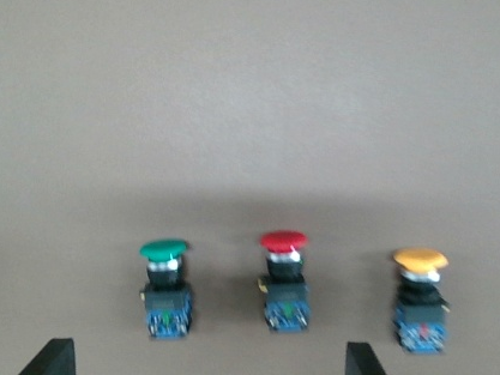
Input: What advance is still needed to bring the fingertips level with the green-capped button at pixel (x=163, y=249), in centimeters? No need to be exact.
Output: about 21 centimeters
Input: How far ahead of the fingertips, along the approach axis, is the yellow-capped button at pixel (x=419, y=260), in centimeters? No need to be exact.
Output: about 20 centimeters
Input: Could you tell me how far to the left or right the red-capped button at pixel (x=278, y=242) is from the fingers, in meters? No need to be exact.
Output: right: 0.04 meters
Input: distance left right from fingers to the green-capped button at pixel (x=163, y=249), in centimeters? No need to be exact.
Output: left: 5 centimeters
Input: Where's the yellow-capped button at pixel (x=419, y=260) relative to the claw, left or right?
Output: right
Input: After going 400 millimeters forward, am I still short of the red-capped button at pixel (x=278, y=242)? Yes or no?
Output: no
